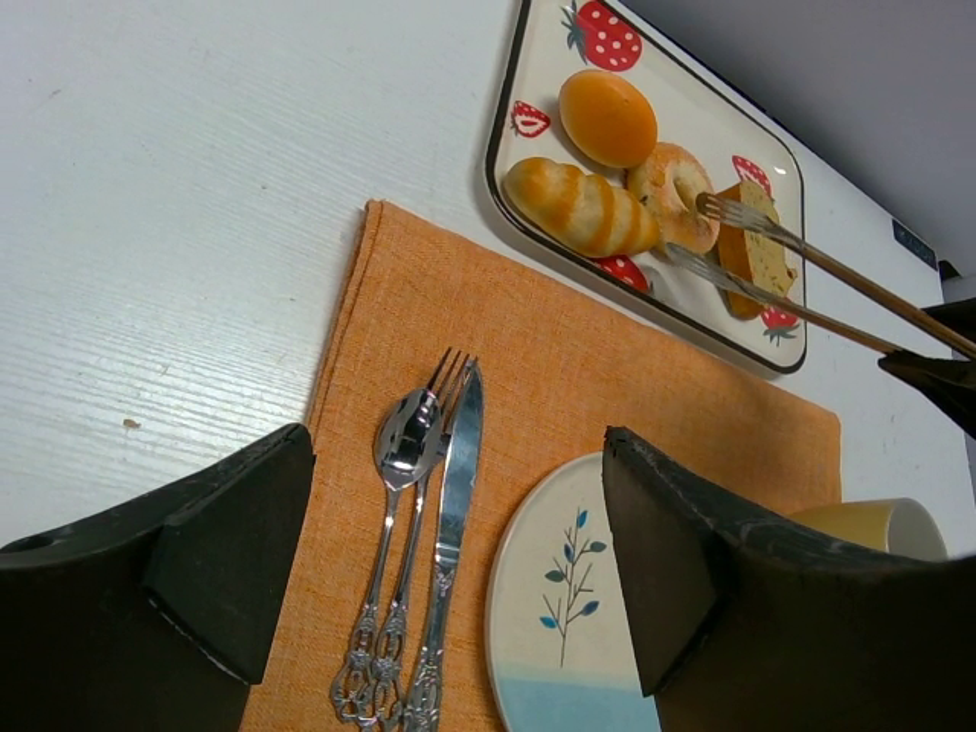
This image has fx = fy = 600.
From the camera's point of view, is the plate at 565,677 or the cake slice at 751,255 farther away? -> That's the cake slice.
Jaw opening for the round orange bun at 607,118? Report lengths in cm. -> Roughly 5.7 cm.
How far does the round orange bun at 607,118 lie from the point of view of this shot? Report lengths in cm. -> Roughly 43.7 cm from the viewpoint.
Length of the round orange bun at 607,118? Report lengths in cm. -> Probably 8.3 cm.
